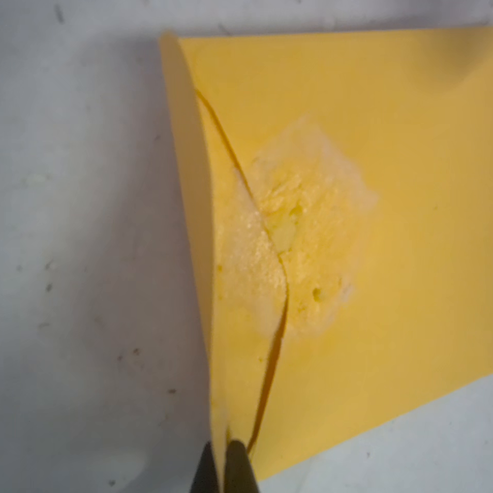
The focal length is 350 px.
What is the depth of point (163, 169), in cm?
8.6
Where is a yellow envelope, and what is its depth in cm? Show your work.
Location: (343, 140)
Edge pixels: (342, 33), (350, 437)
Size in the image = sqrt((350 - 342)^2 + (437 - 33)^2) = 404 px
Actual size ≈ 10.9 cm
Depth = focal length * actual size / size in the image = 350 * 10.9 / 404 = 9.4 cm
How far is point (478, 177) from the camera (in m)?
0.109
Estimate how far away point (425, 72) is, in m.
0.094
